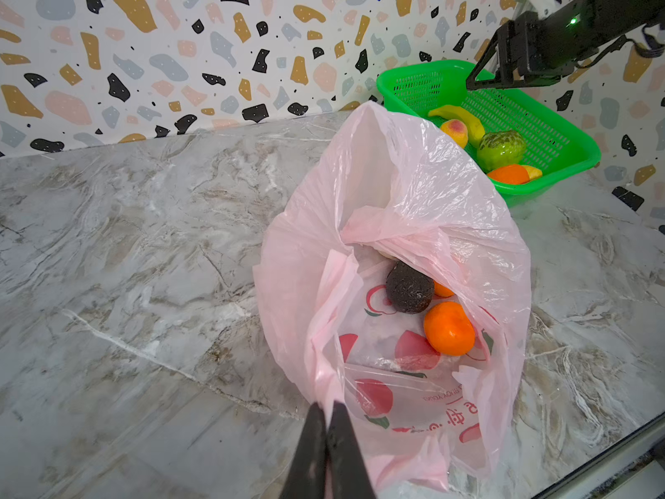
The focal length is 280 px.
[INFO] the surface at column 538, row 351 depth from viewpoint: 36.4 cm
[INFO] which farther the surface at column 13, row 151 vs the surface at column 553, row 401: the surface at column 13, row 151
[INFO] farther of the surface at column 14, row 81 and the surface at column 616, row 400: the surface at column 14, row 81
[INFO] the surface at column 234, row 376 camera depth: 32.3 cm
